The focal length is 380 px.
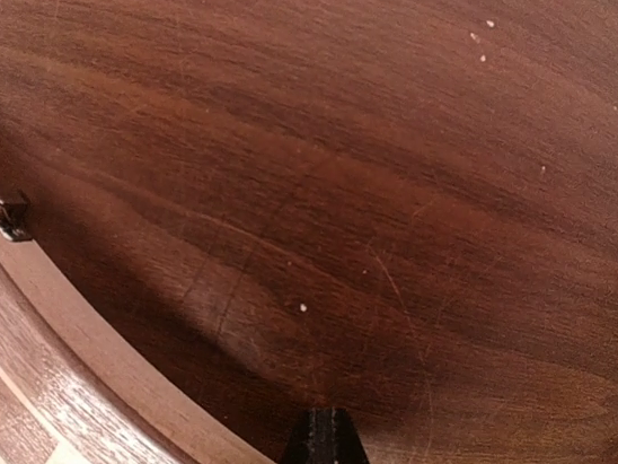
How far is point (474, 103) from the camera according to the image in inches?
3.83

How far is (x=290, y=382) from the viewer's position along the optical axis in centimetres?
10.1

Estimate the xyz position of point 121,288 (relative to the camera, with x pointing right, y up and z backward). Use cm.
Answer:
(-5.4, -1.6, -10.1)

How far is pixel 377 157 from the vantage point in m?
0.098

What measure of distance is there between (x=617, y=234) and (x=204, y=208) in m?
0.130

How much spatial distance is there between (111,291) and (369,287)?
0.074m

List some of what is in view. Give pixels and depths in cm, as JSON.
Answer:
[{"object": "small metal clasp", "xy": [0, 208], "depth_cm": 9.4}]

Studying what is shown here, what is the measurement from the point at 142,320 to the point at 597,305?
0.463 ft

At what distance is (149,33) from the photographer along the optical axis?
98 mm

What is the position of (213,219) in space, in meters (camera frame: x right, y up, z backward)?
(-0.025, 0.003, -0.099)

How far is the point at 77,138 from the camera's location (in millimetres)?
99

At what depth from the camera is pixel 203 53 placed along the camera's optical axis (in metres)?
0.098

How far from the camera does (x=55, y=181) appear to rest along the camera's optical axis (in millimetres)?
100

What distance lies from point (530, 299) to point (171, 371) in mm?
107

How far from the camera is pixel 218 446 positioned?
0.094 metres
